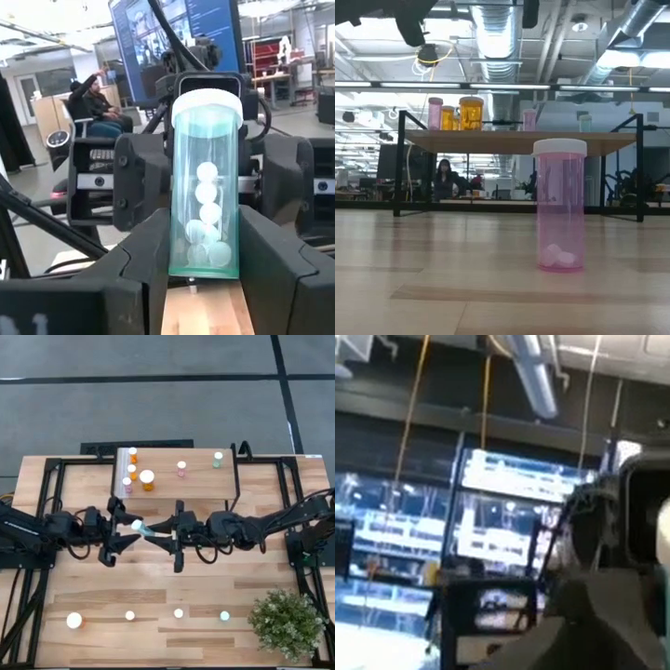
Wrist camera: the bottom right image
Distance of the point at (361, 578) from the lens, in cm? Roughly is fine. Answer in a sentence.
The distance between the camera and the point at (361, 578) comes out to 436cm.
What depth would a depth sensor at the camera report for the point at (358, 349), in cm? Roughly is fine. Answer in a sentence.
The camera sees the point at (358, 349) at a depth of 465cm.
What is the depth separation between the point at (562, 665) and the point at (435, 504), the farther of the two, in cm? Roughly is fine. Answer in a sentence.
Compared with the point at (562, 665), the point at (435, 504) is farther from the lens by 451cm.
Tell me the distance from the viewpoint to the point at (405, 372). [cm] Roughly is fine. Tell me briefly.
The point at (405, 372) lies at roughly 482cm from the camera.
